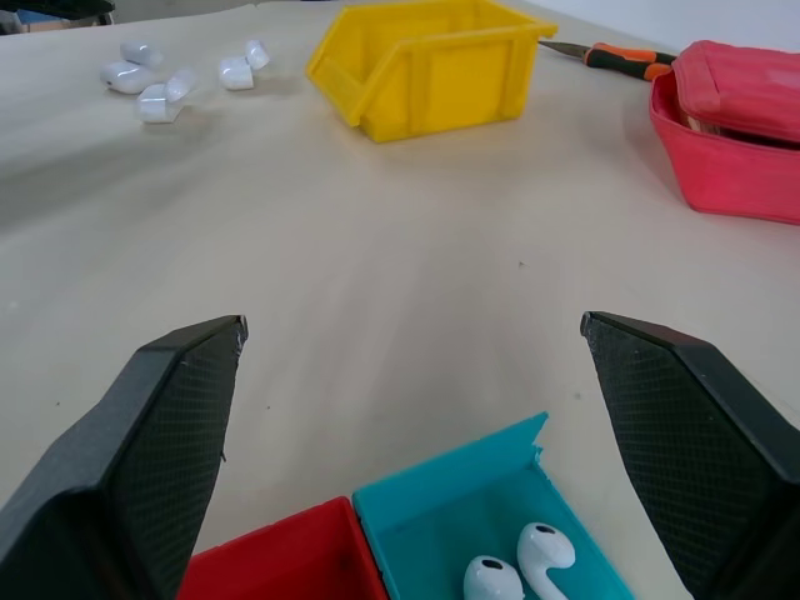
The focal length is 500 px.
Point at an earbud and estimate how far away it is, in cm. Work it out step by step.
Location: (545, 549)
Opposite edges: (518, 561), (574, 561)
Size in the image = 574 − 518 = 56 px
True size ≈ 1.7 cm
Distance from the camera = focal length × true size ÷ size in the image = 500 × 1.7 ÷ 56 = 15.2 cm
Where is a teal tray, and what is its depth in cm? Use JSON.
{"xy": [463, 505], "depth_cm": 16.8}
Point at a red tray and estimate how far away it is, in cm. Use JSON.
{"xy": [313, 555], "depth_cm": 14.7}
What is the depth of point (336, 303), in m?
0.26
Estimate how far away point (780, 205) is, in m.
0.32
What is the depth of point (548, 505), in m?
0.17
